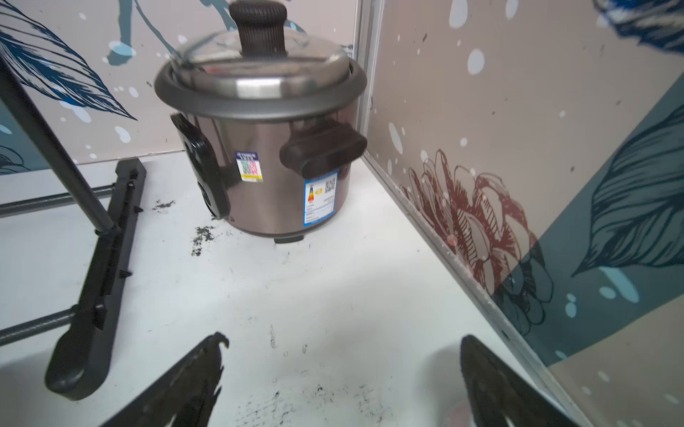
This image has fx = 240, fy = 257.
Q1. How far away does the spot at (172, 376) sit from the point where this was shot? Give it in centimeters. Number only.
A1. 7.2

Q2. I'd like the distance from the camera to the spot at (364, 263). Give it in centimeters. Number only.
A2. 30.3

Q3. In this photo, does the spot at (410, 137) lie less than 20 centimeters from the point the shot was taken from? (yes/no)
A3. No

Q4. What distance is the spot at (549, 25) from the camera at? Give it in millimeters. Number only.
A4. 197

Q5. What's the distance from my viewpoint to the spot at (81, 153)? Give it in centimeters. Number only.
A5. 42.4

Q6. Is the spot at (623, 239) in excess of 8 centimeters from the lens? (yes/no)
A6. Yes

